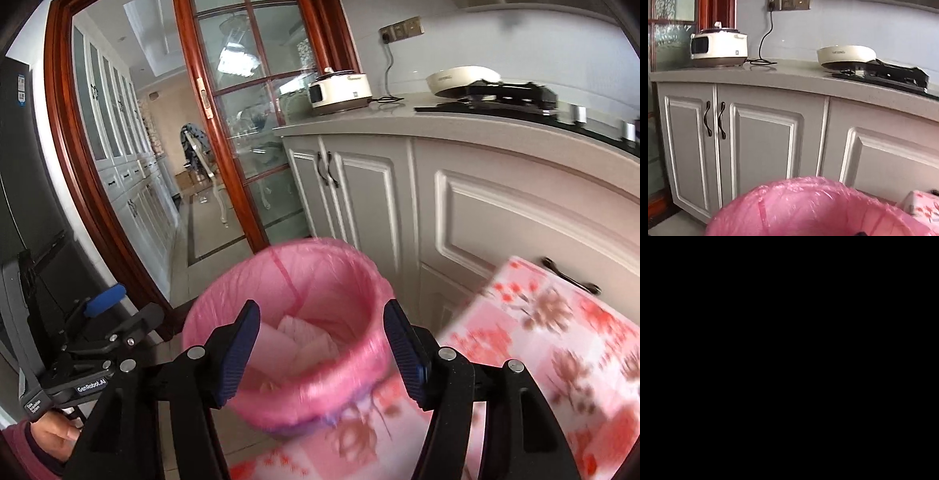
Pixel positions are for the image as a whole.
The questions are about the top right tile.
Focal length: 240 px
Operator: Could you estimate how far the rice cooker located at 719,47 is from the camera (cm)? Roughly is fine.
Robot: 99 centimeters
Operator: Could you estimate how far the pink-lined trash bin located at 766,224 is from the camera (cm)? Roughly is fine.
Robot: 31 centimeters
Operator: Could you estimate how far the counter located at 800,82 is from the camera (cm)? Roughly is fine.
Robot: 58 centimeters
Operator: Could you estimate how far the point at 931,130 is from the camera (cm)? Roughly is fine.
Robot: 47 centimeters
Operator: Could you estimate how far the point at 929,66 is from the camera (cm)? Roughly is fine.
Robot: 92 centimeters
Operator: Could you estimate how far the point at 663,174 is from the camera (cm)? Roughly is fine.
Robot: 119 centimeters
